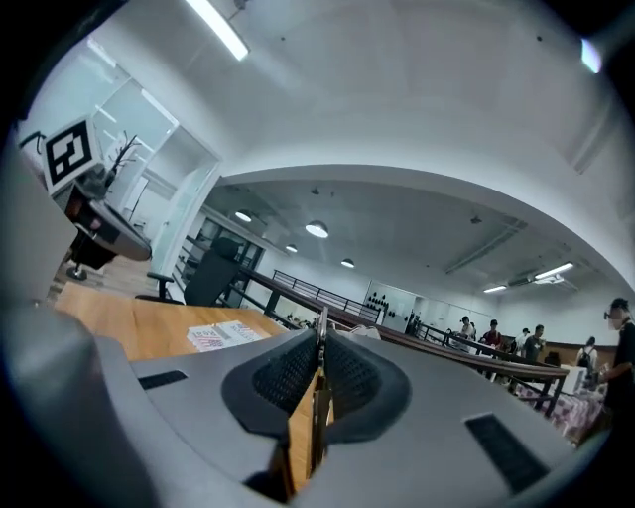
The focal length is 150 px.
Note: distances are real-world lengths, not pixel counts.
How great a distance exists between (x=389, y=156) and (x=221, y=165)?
2.789 m

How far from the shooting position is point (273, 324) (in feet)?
2.910

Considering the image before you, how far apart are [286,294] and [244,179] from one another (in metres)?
2.151

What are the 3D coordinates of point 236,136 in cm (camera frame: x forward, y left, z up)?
(224.5, 165.8, 234.7)

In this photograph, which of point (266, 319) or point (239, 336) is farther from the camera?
point (266, 319)

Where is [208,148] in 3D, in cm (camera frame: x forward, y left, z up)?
(188.7, 193.2, 185.6)

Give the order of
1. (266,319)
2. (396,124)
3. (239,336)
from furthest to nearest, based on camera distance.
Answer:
1. (396,124)
2. (266,319)
3. (239,336)

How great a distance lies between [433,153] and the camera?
1.044m

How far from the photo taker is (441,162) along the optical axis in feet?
3.224

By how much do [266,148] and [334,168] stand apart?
158.8 cm

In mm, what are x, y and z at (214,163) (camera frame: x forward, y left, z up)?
(2188, 1986, 1738)

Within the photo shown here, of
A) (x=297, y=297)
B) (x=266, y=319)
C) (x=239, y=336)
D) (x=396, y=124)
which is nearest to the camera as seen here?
(x=239, y=336)

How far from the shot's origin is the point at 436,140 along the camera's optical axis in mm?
1088

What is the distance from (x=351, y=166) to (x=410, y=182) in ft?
1.844

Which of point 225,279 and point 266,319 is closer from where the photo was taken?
point 266,319

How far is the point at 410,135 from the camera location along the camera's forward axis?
121.6cm

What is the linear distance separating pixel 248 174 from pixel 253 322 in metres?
2.179

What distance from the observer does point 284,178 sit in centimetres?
184.1

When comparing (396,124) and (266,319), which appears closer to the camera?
(266,319)

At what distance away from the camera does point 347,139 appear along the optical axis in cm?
148.3

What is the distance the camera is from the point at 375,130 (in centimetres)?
140.9

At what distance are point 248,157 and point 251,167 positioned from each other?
1.762 ft

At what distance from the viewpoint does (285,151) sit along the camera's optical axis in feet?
6.012
